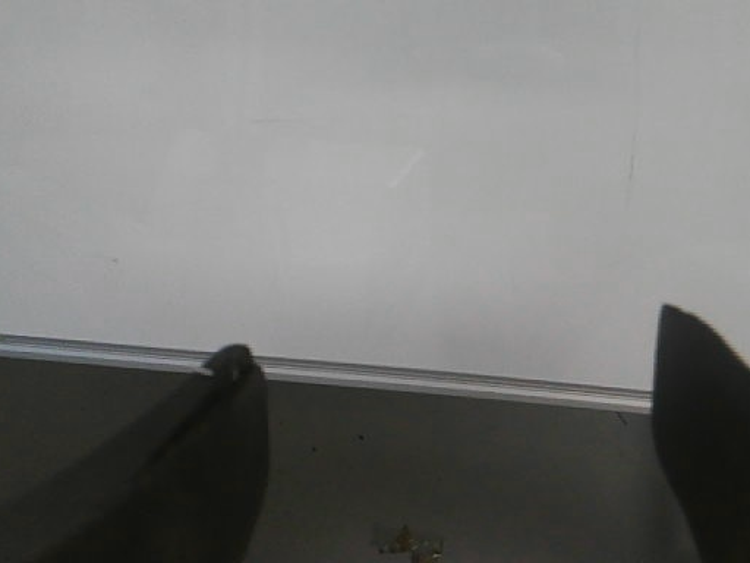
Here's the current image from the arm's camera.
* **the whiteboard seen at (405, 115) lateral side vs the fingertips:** Left.
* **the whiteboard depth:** 0.33 m.
